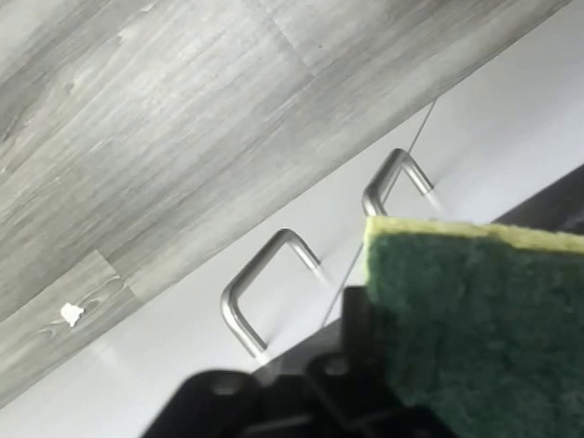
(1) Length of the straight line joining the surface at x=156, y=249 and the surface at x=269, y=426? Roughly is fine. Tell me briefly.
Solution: I'd say 1183 mm.
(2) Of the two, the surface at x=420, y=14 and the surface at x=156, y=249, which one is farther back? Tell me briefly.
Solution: The more distant is the surface at x=156, y=249.
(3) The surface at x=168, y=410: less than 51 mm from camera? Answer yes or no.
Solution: no
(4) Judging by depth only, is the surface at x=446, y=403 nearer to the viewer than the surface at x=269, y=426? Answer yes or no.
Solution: no
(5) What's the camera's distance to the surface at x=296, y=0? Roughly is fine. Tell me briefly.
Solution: About 1062 mm.
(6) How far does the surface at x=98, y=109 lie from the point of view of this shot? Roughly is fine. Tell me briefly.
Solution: It's roughly 1218 mm from the lens.
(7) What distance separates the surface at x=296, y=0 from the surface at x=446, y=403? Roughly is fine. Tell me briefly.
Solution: 982 mm
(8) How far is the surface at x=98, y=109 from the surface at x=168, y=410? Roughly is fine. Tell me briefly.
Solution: Roughly 1168 mm in a straight line.
